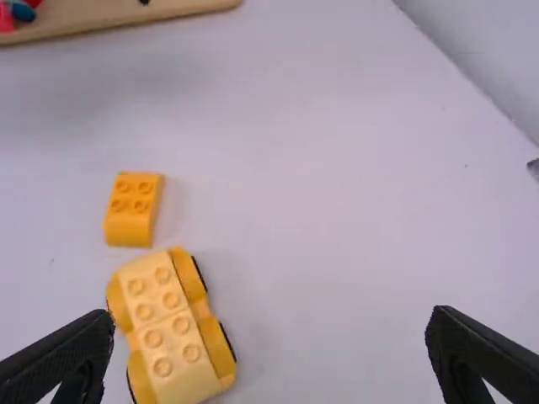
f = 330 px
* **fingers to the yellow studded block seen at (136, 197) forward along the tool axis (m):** 0.15
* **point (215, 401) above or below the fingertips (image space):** below
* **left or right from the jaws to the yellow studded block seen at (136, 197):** left
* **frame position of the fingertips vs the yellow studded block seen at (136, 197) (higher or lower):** lower
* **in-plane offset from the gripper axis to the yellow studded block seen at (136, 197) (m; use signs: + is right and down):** [-0.10, 0.03]
